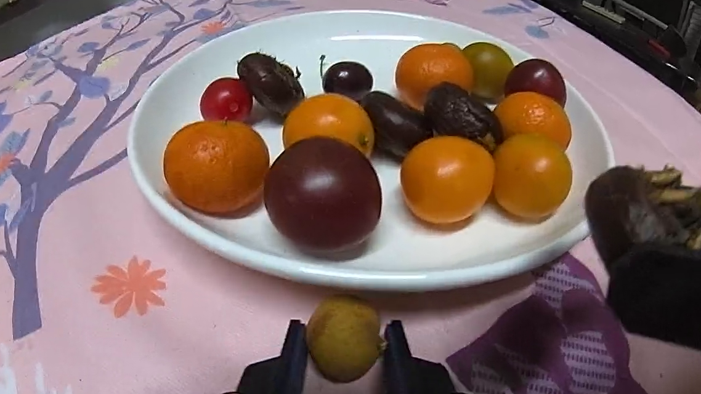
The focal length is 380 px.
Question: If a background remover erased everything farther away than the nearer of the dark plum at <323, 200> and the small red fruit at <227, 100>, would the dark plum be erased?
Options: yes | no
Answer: no

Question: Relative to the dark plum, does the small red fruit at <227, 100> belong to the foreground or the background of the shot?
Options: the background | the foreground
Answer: the background

